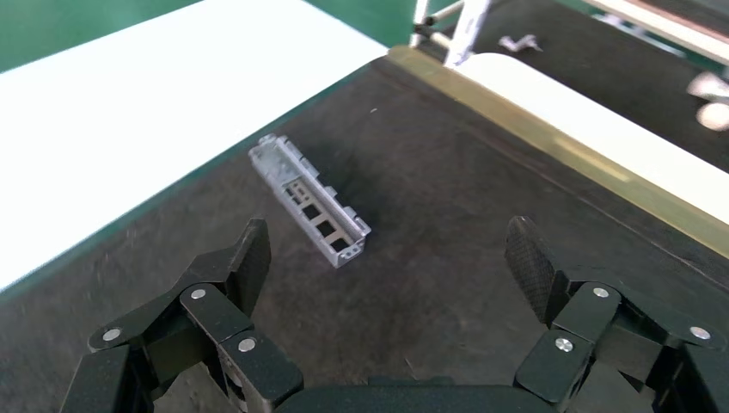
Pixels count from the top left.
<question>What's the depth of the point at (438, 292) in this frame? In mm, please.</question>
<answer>287</answer>
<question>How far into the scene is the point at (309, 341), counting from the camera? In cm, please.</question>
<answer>25.4</answer>
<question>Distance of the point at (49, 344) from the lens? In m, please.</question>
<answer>0.234</answer>
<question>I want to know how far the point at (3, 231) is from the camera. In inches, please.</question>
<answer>12.8</answer>
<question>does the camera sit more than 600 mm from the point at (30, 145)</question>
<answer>no</answer>
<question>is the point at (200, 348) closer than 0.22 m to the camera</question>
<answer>yes</answer>
